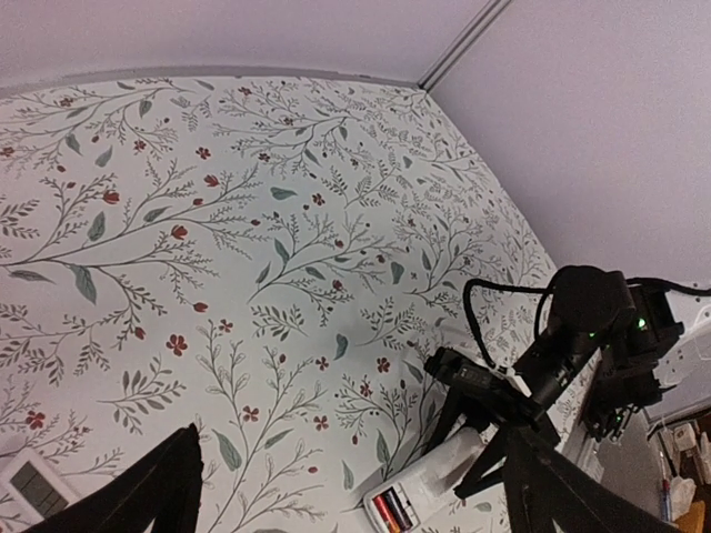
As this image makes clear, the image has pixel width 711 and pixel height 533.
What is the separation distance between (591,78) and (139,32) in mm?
795

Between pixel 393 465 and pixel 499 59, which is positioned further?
pixel 499 59

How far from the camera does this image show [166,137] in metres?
0.360

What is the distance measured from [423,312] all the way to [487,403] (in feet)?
0.528

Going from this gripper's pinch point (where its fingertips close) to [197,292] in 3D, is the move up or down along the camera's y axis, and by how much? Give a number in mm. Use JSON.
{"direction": "up", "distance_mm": 25}

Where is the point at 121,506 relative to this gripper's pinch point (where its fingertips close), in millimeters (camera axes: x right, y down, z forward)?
(-46, -4, -39)

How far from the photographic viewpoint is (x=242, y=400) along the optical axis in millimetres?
278

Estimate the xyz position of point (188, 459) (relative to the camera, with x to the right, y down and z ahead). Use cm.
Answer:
(-4.4, 5.3, 8.5)

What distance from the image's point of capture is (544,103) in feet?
2.275

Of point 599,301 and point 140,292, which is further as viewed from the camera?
point 140,292

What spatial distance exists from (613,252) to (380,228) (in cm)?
56.0

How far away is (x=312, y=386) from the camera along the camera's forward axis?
1.035ft

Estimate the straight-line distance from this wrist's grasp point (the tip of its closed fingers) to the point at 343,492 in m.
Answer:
0.233

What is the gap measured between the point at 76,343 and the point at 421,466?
0.993 ft

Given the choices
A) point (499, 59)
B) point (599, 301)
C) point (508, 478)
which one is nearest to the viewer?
point (508, 478)

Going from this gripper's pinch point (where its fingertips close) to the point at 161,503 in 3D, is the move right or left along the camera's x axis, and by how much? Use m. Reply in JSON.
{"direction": "left", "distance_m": 0.045}

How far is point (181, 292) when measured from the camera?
29.4cm

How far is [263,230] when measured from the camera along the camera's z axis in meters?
0.372

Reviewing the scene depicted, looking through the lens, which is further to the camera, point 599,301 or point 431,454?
point 431,454

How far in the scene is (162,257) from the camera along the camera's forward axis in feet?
0.979

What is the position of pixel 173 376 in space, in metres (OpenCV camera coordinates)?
(-0.134, 0.087, 0.256)

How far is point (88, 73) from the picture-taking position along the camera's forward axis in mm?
338

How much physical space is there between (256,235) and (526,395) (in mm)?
291

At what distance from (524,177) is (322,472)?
2.421 ft

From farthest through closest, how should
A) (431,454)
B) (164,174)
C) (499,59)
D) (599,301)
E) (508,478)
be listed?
1. (499,59)
2. (164,174)
3. (431,454)
4. (599,301)
5. (508,478)

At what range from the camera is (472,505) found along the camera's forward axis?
33.2cm

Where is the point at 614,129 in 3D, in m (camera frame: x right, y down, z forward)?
(0.530, -0.266, 0.606)
